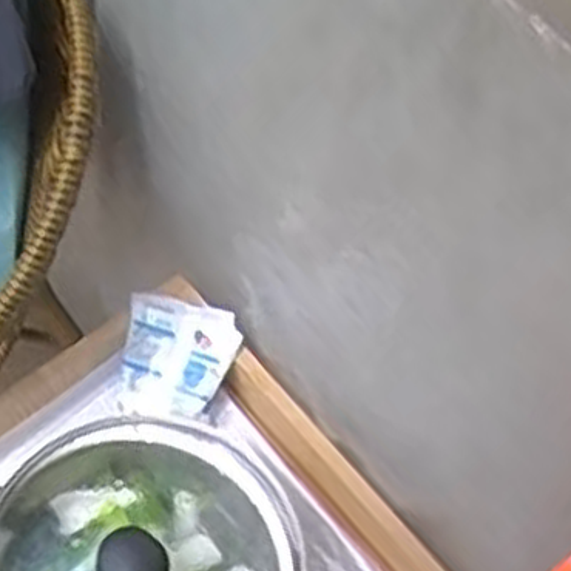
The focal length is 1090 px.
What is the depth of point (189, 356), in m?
1.04
